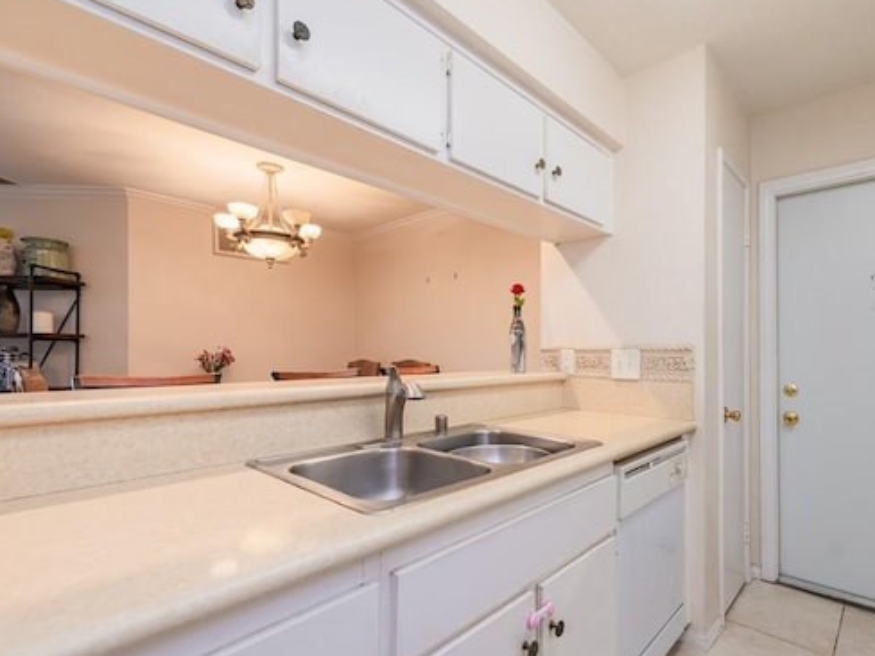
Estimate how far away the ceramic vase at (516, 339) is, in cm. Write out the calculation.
Edges: (516, 305), (518, 373)
True span ~ 30.9 cm
Span in the image = sqrt((518 - 516)**2 + (373 - 305)**2) = 68 px
Focal length ~ 460 px
Depth = focal length * true span / span in the image = 460 * 30.9 / 68 = 209.0 cm
